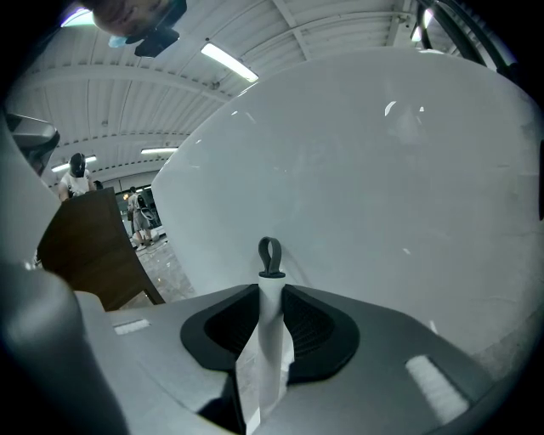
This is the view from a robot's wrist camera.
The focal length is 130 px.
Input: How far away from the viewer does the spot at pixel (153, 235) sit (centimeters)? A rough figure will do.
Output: It's roughly 302 cm from the lens.
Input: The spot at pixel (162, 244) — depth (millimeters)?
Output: The spot at pixel (162, 244) sits about 2343 mm away.
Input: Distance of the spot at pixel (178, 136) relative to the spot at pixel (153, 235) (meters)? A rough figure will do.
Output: Looks like 2.98 m.
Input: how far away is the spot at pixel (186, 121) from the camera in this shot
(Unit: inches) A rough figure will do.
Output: Roughly 94 in from the viewpoint.
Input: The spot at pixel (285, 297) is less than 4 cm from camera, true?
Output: no
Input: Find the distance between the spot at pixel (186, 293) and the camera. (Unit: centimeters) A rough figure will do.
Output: Looks like 68 cm.
